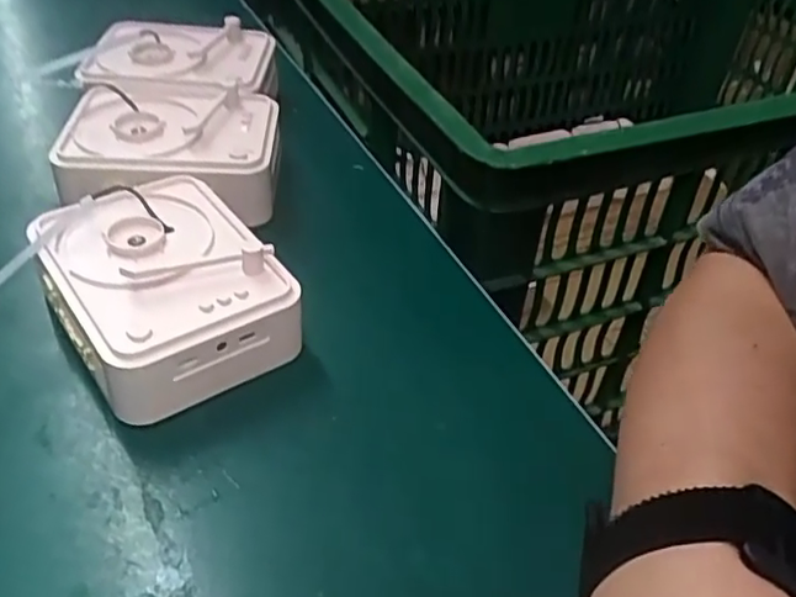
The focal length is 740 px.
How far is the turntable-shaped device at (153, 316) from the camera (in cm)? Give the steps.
Edge pixels: (108, 193), (224, 391)
Physical span ≈ 11.6 cm
Apparent span = √((224 - 108)² + (391 - 193)²) = 229 px
Distance = focal length · physical span / apparent span = 740 · 11.6 / 229 = 37.5 cm
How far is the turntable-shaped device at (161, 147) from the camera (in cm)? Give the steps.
Edge pixels: (53, 143), (278, 172)
Physical span ≈ 14.5 cm
Apparent span = √((278 - 53)² + (172 - 143)²) = 227 px
Distance = focal length · physical span / apparent span = 740 · 14.5 / 227 = 47.3 cm
